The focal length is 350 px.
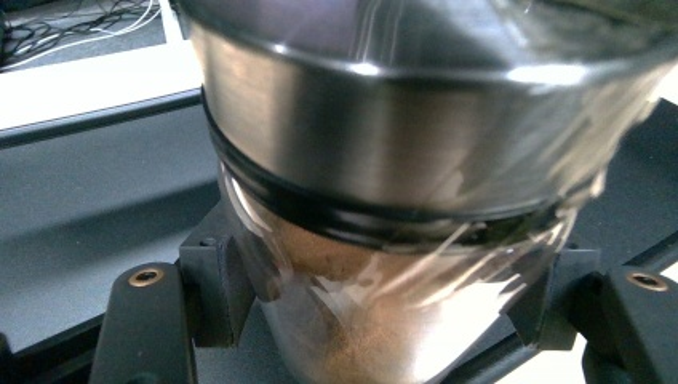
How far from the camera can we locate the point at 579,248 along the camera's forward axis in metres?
0.072

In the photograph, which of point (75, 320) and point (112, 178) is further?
point (112, 178)

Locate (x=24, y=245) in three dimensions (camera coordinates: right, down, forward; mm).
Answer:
(-131, 22, 144)

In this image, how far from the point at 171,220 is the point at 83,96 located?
0.155 metres

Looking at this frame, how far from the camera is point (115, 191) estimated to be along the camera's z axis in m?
0.166

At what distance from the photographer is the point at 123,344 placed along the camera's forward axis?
2.02 inches

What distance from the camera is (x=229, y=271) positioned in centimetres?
7.4

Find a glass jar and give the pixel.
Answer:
(384, 160)

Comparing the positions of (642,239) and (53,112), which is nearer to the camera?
(642,239)

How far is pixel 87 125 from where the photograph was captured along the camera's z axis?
0.647ft

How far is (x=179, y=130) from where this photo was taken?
0.649ft

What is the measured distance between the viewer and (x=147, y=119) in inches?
8.02

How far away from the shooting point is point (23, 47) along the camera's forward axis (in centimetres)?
189.3

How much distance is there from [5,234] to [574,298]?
0.207 metres

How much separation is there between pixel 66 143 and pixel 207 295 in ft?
0.567

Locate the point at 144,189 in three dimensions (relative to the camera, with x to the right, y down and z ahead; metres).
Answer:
(-0.094, -0.001, 0.167)

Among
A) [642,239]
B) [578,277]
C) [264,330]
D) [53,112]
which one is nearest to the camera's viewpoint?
[578,277]
